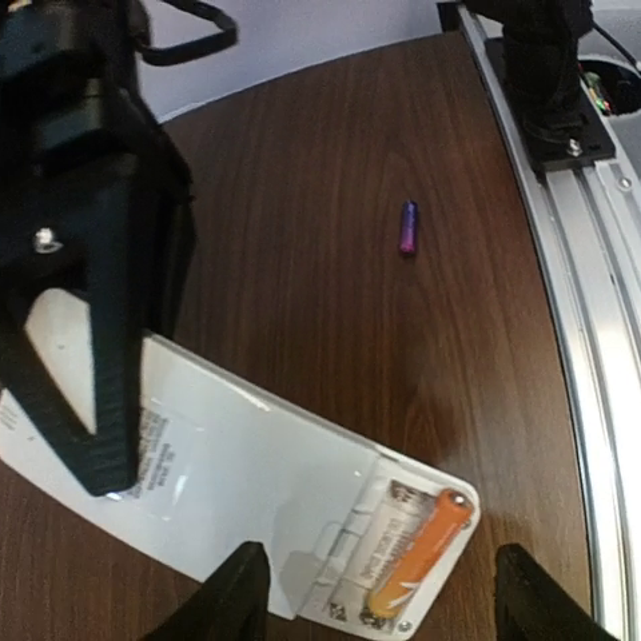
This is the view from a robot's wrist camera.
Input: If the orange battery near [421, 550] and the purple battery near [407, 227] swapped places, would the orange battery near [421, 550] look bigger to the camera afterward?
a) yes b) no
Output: b
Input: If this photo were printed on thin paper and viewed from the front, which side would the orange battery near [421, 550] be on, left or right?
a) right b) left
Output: a
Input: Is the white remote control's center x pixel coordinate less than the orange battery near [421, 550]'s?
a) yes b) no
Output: a
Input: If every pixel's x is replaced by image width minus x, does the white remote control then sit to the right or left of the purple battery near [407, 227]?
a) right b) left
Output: a
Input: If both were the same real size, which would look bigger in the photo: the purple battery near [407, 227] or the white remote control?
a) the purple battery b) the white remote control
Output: b
